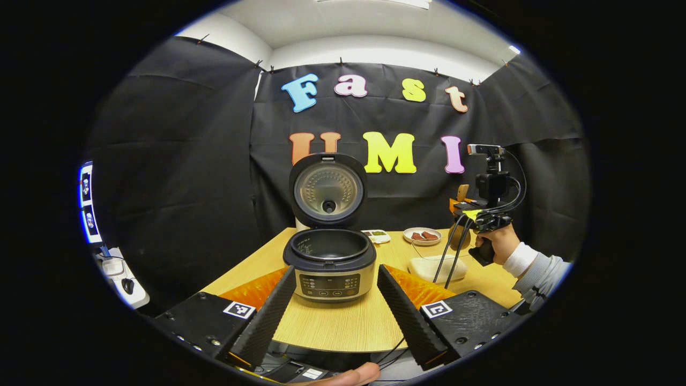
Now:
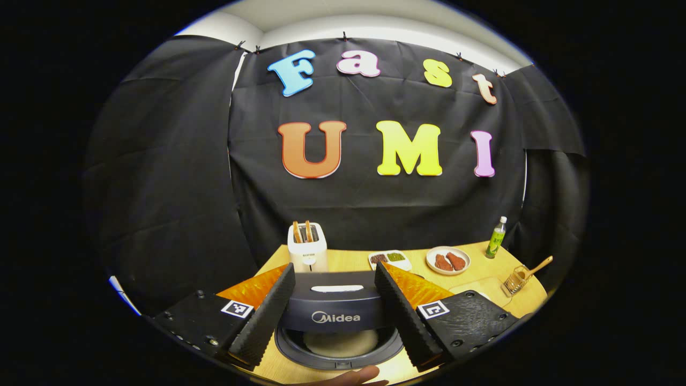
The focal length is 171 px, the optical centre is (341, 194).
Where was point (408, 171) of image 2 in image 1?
[388, 170]
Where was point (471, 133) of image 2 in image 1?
[442, 138]
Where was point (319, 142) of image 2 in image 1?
[320, 148]
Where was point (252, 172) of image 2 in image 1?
[267, 168]
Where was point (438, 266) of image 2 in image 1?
[413, 239]
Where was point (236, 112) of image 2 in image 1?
[256, 121]
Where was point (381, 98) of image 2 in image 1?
[367, 114]
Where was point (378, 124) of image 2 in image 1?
[364, 134]
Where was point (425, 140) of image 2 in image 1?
[401, 145]
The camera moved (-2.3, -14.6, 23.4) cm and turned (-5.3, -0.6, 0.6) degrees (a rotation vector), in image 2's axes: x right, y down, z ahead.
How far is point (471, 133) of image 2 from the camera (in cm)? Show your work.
Match in image 1: (442, 138)
Lens distortion: too large to triangulate
Estimated depth ≈ 68.4 cm
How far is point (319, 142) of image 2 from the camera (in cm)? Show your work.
Match in image 1: (320, 148)
Lens distortion: too large to triangulate
Estimated depth ≈ 75.0 cm
